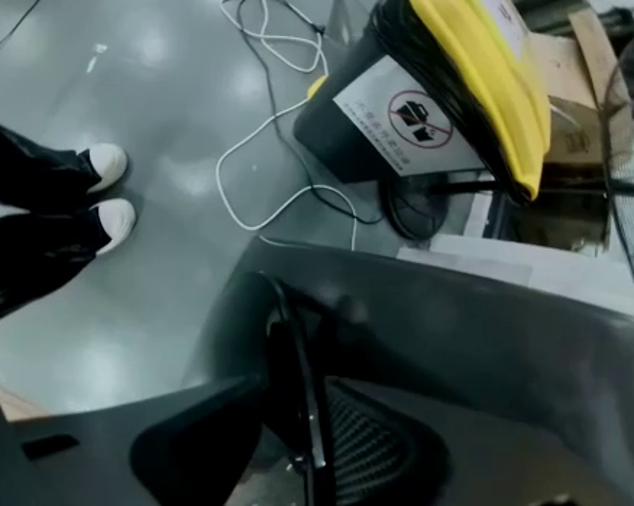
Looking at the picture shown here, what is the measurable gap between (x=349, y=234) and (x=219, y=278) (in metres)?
0.462

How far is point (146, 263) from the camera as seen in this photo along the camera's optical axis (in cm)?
50.0

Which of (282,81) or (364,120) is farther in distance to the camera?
(282,81)

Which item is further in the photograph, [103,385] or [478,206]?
[478,206]

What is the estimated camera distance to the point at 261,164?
1.996ft

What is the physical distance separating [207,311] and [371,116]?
0.658 metres

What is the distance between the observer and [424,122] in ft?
1.080

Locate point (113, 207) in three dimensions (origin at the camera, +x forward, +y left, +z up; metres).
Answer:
(0.408, 0.505, 0.126)

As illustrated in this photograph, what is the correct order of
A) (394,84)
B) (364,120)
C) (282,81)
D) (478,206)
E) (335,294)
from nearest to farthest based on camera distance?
(335,294), (394,84), (364,120), (282,81), (478,206)

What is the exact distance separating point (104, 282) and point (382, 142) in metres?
0.805

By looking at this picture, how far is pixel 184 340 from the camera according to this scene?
0.569 meters

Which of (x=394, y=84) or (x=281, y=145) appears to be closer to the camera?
(x=394, y=84)

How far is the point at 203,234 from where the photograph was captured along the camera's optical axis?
0.564m

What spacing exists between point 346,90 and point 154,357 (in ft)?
2.868

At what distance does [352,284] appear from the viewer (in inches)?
6.71

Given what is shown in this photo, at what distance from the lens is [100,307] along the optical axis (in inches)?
17.37

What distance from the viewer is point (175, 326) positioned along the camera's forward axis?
0.553 m

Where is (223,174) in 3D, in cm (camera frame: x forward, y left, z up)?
(56.6, 25.9, 22.8)

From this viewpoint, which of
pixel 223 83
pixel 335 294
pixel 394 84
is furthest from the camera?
pixel 223 83

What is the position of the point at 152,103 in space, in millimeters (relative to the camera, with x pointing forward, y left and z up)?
(440, 439, 429)

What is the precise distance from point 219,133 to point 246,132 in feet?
0.261

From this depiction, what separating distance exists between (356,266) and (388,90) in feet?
1.072

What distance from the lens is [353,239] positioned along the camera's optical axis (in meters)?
0.784
